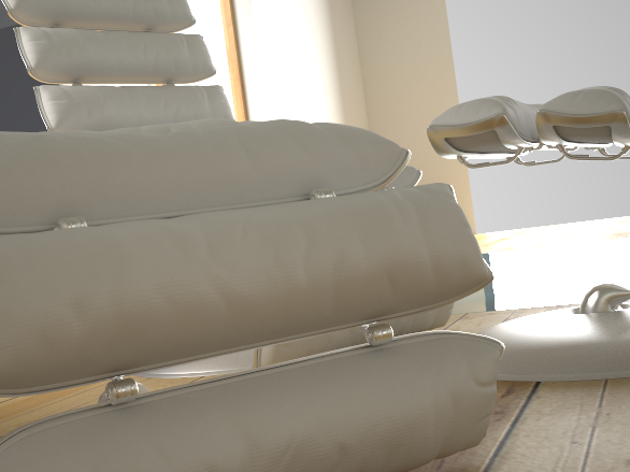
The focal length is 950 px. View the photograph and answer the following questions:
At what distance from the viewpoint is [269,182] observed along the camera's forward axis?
39.3 inches

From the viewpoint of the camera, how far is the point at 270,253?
86 centimetres

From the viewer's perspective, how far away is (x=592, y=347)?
4.72 ft

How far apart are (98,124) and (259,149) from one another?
1299 millimetres

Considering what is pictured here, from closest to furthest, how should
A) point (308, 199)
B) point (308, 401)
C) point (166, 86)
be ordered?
point (308, 401) < point (308, 199) < point (166, 86)

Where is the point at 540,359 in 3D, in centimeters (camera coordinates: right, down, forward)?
(34, 19, 146)

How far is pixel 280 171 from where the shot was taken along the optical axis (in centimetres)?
101

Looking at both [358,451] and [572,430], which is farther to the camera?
[572,430]

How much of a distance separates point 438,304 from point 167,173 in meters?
0.32

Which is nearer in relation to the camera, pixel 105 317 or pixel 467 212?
pixel 105 317

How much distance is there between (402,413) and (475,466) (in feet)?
0.49

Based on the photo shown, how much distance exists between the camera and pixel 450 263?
38.2 inches

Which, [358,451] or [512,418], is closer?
[358,451]

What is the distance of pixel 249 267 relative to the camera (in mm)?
839

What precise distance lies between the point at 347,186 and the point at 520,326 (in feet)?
2.21

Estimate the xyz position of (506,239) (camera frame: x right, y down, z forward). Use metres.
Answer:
(1.18, 0.02, 5.96)

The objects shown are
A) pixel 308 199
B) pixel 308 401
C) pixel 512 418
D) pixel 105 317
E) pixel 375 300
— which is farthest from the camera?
pixel 512 418

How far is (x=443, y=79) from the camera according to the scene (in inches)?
292

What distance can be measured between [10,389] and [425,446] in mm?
407

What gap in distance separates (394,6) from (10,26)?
436cm

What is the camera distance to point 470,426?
98 centimetres

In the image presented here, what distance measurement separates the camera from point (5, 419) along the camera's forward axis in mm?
1662

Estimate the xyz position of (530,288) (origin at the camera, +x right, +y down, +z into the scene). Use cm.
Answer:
(62, 15, 277)
